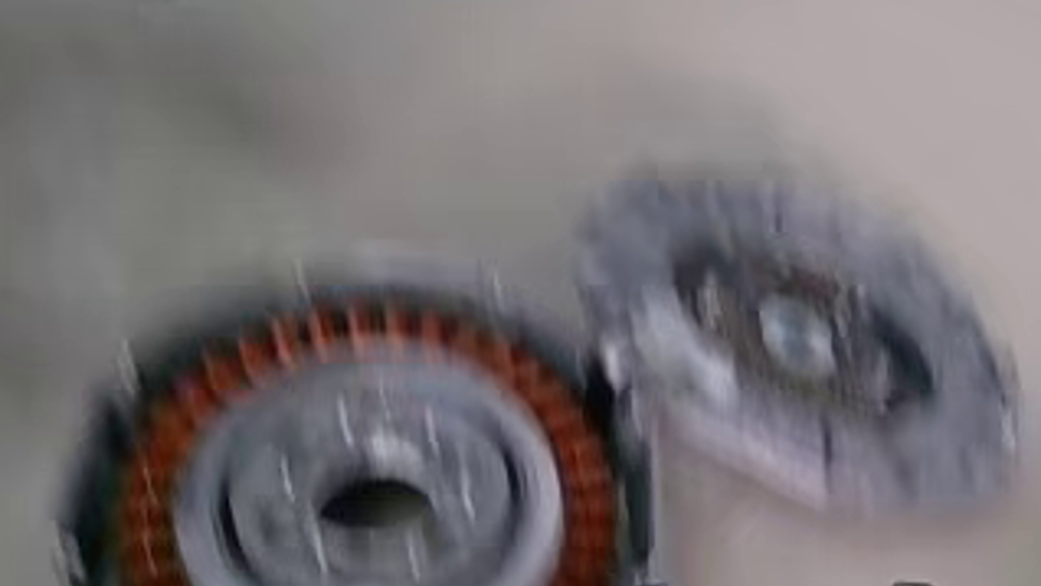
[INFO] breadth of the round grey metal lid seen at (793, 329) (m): 0.09
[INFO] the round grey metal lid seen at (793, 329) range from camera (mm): 234
